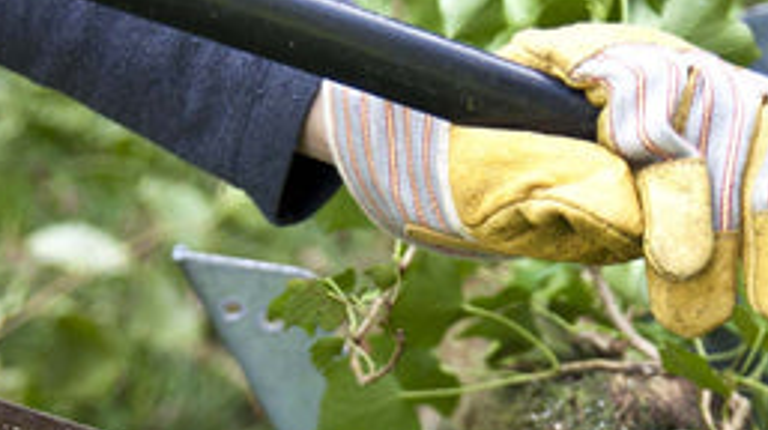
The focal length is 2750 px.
The spot at (542, 183) appears at a camera distance of 100.8 centimetres.
Depth comparison of the spot at (694, 19) and the yellow leather work glove near (727, 174): the farther is the spot at (694, 19).
A straight line from the glove fingertip near (676, 216) to the yellow leather work glove near (727, 174) would be 3.2 centimetres long.
The glove fingertip near (676, 216) has a depth from the camera of 99.7 centimetres.
Going straight from the spot at (476, 225) to the spot at (542, 183) covers 4.3 centimetres.
